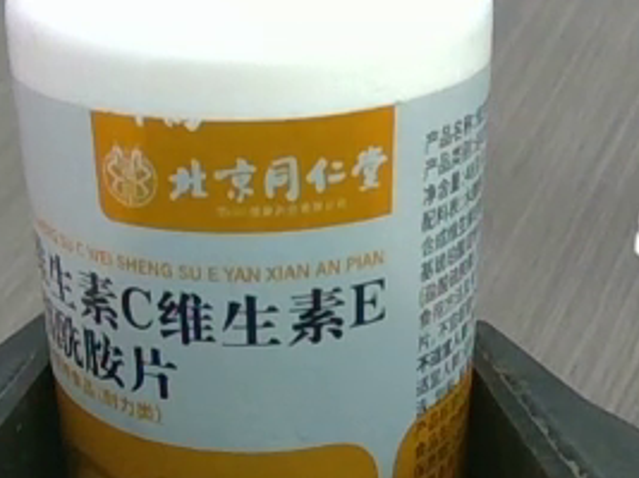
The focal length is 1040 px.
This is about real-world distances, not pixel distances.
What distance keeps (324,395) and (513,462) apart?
0.022m

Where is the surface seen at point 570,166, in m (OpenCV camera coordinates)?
(0.121, -0.036, 0.504)

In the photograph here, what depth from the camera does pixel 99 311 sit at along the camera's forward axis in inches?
3.90

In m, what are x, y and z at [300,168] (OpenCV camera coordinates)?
(-0.002, -0.006, 0.089)

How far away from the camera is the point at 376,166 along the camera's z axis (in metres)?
0.091

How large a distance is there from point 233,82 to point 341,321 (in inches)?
0.99

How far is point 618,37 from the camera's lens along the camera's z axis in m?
0.563

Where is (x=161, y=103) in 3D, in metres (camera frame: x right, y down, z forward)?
(-0.013, -0.011, 0.086)

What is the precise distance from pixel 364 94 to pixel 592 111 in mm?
463

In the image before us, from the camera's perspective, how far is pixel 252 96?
86 millimetres

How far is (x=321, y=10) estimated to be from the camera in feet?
0.282

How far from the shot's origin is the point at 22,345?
0.422ft

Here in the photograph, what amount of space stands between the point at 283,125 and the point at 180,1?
14mm

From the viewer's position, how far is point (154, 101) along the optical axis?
0.284 ft

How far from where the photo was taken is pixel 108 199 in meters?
0.092

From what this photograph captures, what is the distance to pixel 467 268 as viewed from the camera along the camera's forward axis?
108 mm

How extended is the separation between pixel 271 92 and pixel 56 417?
0.055 meters

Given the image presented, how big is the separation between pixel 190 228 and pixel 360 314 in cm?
1.8
